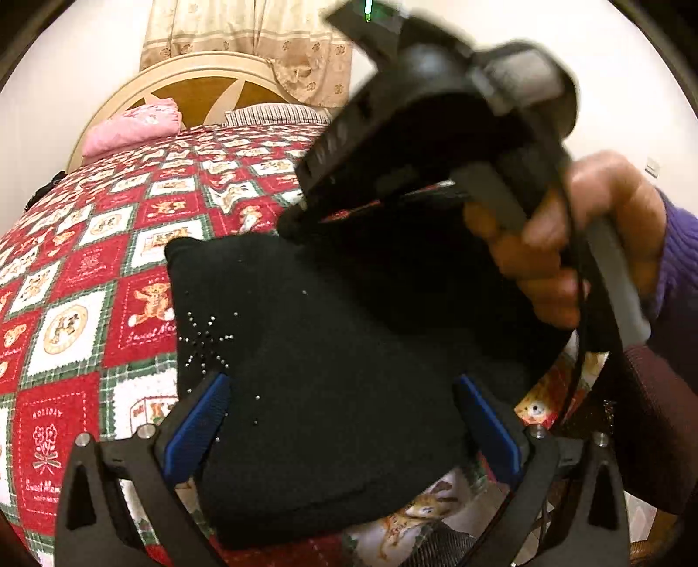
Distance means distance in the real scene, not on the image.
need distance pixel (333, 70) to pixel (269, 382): 2.219 metres
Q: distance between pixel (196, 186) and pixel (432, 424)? 0.417 metres
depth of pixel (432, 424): 0.101 metres
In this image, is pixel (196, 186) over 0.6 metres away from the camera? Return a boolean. false
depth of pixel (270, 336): 0.132 metres
